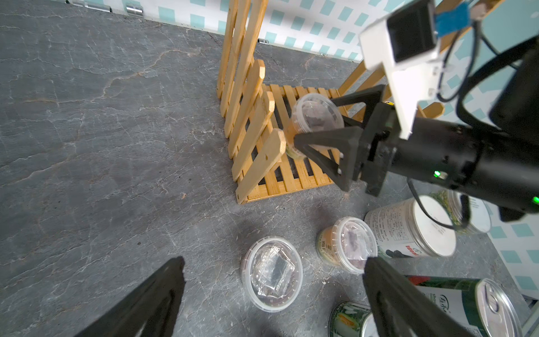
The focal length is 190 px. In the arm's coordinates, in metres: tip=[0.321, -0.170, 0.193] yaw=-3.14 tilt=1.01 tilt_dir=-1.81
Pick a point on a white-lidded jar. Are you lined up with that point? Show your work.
White-lidded jar: pixel (272, 267)
Spot straight below the gripper: (223, 270)
Gap right in the image ≈ 0.045 m
Gap up in the image ≈ 0.003 m
Image right, in the arm's axes = (cos(yaw), sin(yaw)) = (cos(-3.14), sin(-3.14)) = (-1.000, -0.002)
Image up, in the arm's axes = (-sin(yaw), cos(yaw)) = (0.002, -1.000)
Move = gap right * image right + gap up * image up = 0.045 * (-1.000, -0.002) + 0.003 * (0.002, -1.000) = (-0.045, -0.003) m
New position = tip + move = (0.321, -0.170) + (-0.045, -0.003) = (0.276, -0.173) m
Distance to move = sqrt((-0.045)^2 + (-0.003)^2) = 0.045 m
Lined up (within 0.02 m)? 0.045 >= 0.02, so no
